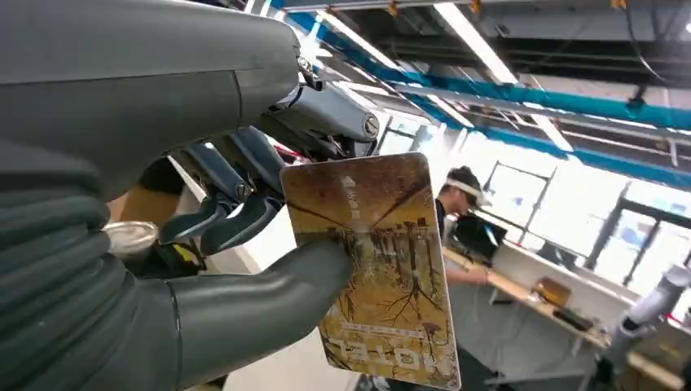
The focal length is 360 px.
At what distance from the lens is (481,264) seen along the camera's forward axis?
2808 mm

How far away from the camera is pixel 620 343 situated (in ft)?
4.996

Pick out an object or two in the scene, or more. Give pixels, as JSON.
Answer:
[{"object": "card", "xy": [380, 269]}]

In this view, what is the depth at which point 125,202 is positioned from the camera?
89.5cm
